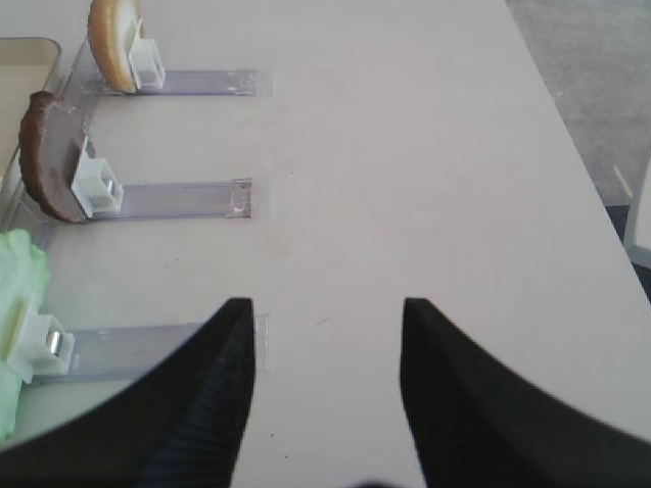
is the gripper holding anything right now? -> no, its fingers are open with nothing between them.
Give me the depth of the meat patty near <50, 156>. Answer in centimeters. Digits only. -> 32.6
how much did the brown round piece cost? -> i can't tell its price from the photo.
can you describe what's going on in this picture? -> a dark two-fingered gripper is over a mostly empty white table. along the left side there are what look like toy burger pieces, a tan bun-like one, a brown patty-like one and a light green leafy one, each with a white block attached and next to a clear strip. a bit of grey floor shows at the top right.
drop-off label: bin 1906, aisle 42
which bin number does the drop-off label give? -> bin 1906
